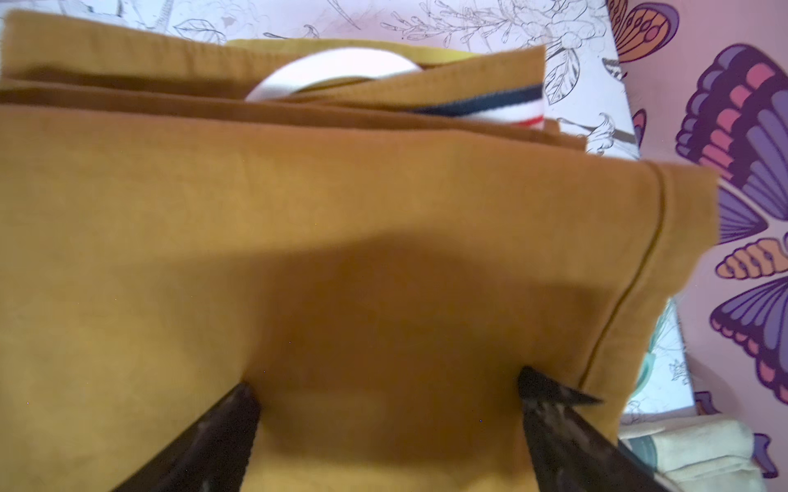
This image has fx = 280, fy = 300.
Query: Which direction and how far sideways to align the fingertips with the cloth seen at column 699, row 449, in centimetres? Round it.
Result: 27 cm right.
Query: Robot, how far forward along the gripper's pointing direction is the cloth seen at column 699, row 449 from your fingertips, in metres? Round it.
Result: 0.08 m.
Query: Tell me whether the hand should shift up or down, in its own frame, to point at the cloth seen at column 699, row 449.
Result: Down.
